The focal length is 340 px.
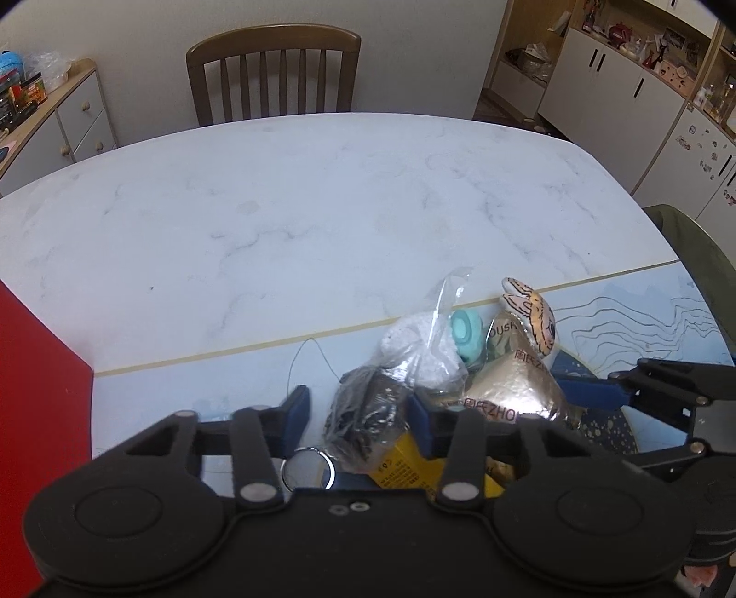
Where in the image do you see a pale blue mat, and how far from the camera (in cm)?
[644, 313], 26.6 cm

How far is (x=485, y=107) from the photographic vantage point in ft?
7.17

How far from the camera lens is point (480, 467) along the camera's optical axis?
0.07 metres

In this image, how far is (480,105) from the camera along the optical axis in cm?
217.7

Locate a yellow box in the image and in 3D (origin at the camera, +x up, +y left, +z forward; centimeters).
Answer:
(405, 469), at (-6.9, -2.0, 14.1)

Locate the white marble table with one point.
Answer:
(322, 207)

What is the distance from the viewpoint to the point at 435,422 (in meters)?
0.11

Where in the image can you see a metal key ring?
(307,469)

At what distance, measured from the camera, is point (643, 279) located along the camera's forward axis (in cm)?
29.5

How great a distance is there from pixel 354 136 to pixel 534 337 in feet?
0.94

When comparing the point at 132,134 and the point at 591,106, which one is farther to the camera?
the point at 591,106

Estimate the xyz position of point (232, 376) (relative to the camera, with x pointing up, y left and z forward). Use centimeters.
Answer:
(-3.8, 7.8, 19.4)

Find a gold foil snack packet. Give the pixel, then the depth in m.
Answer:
(511, 382), 0.162 m

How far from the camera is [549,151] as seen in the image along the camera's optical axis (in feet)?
1.35

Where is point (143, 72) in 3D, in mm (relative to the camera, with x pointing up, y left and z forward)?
(681, 615, 636)

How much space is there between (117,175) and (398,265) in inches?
12.64

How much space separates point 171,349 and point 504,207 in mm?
321

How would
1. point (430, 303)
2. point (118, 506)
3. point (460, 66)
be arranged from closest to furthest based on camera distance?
point (118, 506) → point (430, 303) → point (460, 66)

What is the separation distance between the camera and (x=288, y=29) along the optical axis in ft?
2.04

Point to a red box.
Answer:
(42, 391)

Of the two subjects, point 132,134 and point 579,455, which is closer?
point 579,455

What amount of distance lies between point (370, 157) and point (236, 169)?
0.14 metres

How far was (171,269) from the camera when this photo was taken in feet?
0.76
